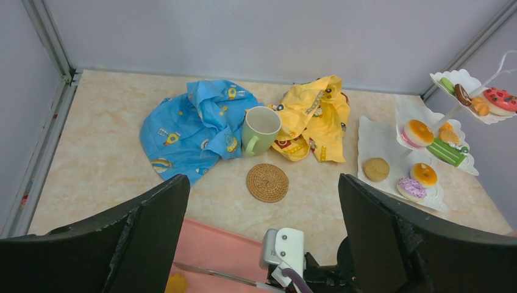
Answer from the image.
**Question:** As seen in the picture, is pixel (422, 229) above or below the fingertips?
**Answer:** Pixel (422, 229) appears below the fingertips in the picture.

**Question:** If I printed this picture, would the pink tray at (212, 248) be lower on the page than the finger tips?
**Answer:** Yes.

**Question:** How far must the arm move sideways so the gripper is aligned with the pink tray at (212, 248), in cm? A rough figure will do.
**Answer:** From here, 9 cm to the left.

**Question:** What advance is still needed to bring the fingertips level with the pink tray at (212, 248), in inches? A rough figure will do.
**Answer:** Something like 4 in.

